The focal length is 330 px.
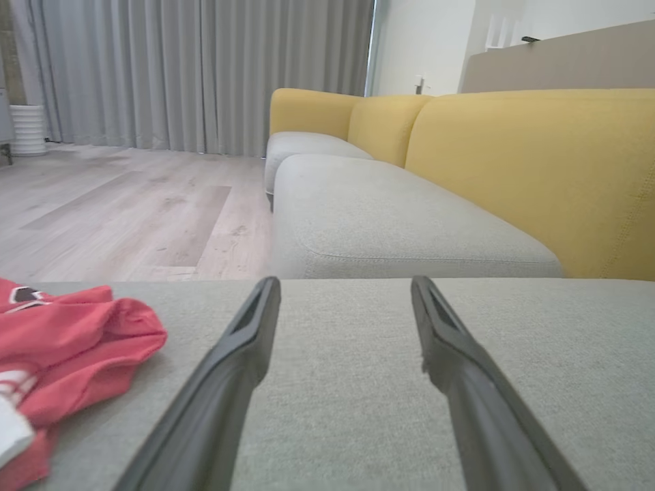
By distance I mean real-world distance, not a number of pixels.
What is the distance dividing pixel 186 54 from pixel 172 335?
11.530 ft

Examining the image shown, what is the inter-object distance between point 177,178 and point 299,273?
202.7 centimetres

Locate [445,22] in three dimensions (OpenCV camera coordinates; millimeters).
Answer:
(664, -1261, 1873)

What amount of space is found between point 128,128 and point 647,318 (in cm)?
376.9

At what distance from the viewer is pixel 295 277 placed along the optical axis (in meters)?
0.577

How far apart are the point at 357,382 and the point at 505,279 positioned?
11.60 inches

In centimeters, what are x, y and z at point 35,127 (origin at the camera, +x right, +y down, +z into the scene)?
(-211.2, -85.7, 245.7)

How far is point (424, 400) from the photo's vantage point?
0.208 meters

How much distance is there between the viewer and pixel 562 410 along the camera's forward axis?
20.5 cm

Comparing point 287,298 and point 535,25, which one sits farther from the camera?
point 535,25

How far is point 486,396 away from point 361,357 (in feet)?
0.617

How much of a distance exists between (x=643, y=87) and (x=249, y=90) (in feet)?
10.067

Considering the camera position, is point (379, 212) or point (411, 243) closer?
point (411, 243)

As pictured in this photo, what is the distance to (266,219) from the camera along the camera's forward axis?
169.6cm

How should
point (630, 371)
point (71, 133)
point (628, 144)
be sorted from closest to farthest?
point (630, 371) → point (628, 144) → point (71, 133)

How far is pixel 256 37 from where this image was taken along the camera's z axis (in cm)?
310.8

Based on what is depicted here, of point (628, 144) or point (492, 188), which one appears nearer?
point (628, 144)

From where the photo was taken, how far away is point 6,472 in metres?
0.139

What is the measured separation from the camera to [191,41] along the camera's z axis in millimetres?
3036

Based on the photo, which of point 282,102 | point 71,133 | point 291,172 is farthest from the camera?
point 71,133

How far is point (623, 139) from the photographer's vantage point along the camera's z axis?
0.593 meters

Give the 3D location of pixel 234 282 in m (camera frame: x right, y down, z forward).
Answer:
(-0.095, 0.039, 0.346)

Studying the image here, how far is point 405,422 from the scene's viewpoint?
19.2 centimetres
